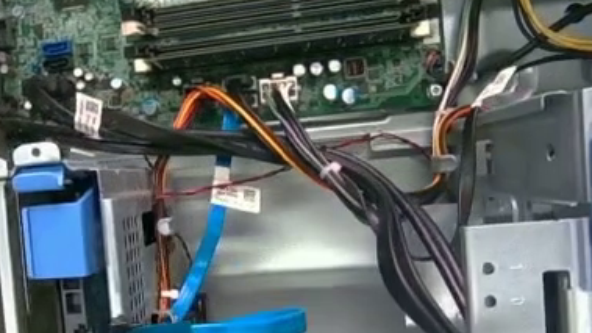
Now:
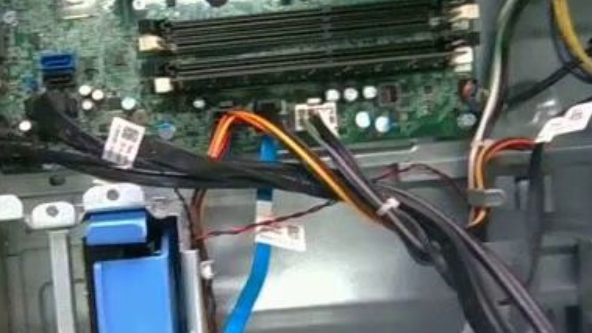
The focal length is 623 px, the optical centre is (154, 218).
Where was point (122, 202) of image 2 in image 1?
[43, 158]
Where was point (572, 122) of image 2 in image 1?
[495, 86]
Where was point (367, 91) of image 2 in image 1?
[332, 65]
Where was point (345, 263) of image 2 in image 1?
[322, 230]
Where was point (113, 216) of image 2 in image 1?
[36, 169]
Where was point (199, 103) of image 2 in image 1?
[176, 81]
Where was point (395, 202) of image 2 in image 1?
[337, 165]
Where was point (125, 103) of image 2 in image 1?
[114, 83]
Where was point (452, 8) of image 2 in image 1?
out of view
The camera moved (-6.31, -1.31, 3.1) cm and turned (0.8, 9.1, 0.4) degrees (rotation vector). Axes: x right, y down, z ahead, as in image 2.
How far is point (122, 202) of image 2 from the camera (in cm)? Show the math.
In image 1: (43, 158)
Lens distortion: small
Corrected for the turn = (43, 158) rotated by (-0.8, -9.1, -0.4) degrees = (-63, 166)
Parallax in x = -63 - 122 = -185 px
Pixels from centre = -63 - 154 = -217 px
Depth = (focal length × move right - pixels from centre × move ahead) / parallax = (623 × (-6.31) - (-217) × 3.1) / (-185) = (-3931.13 - (-672.7)) / (-185) = -3258.43 / (-185) = 17.6 cm
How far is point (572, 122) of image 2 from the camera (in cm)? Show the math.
In image 1: (495, 86)
Lens distortion: too large to triangulate
Depth by eye ≈ 23.4 cm
